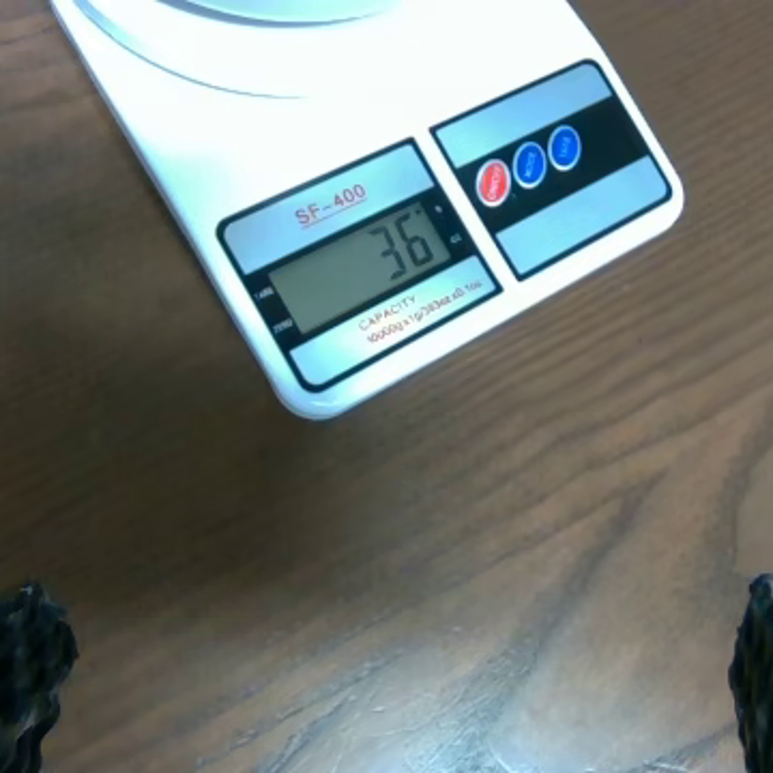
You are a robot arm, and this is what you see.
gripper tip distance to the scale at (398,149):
15.7cm.
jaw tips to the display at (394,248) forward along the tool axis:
13.2cm.
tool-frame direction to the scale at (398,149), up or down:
Up.
